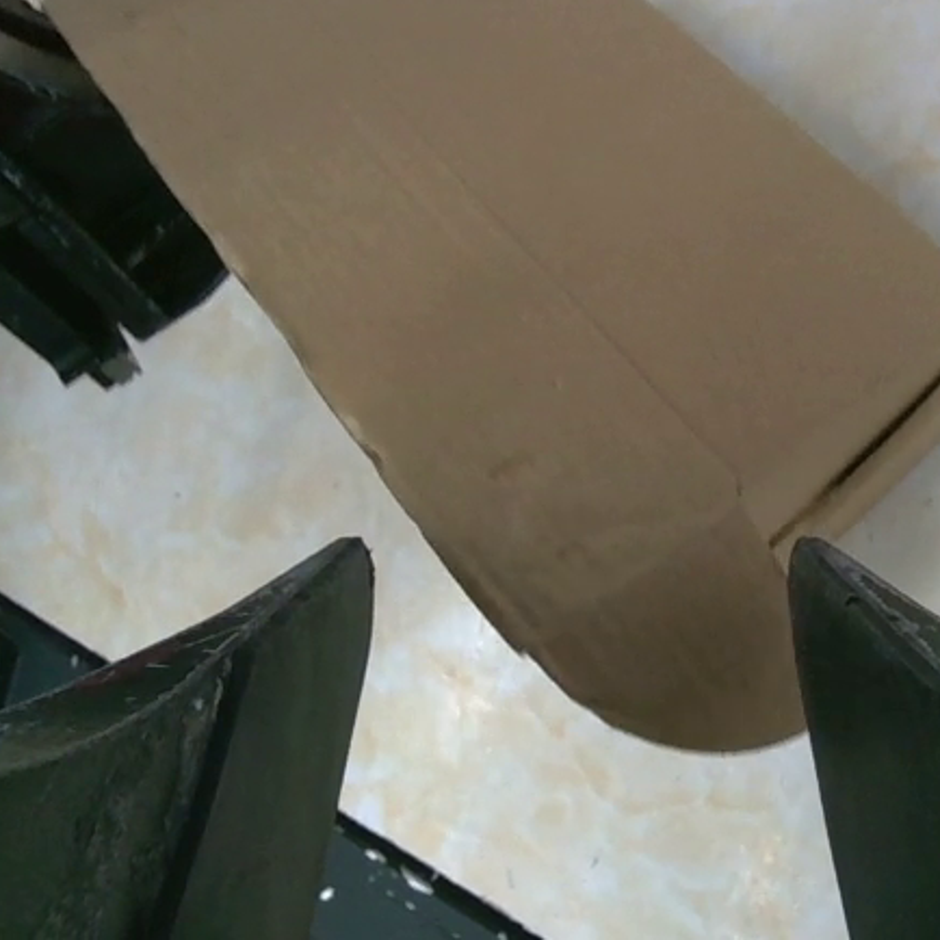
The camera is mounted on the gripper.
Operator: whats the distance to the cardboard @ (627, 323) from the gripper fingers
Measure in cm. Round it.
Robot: 5cm
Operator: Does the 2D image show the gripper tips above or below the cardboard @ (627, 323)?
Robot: below
